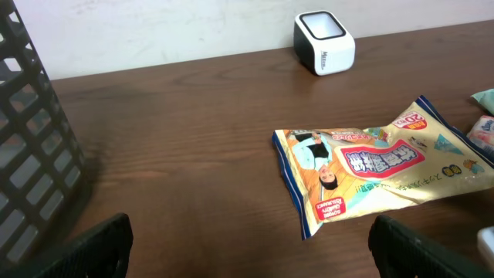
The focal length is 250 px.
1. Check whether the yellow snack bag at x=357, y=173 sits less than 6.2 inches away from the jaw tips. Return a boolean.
false
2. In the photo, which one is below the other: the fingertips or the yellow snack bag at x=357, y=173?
the fingertips
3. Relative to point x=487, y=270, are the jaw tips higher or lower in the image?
higher
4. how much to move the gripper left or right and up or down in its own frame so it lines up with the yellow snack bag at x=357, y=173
right by 4.6 inches, down by 3.1 inches
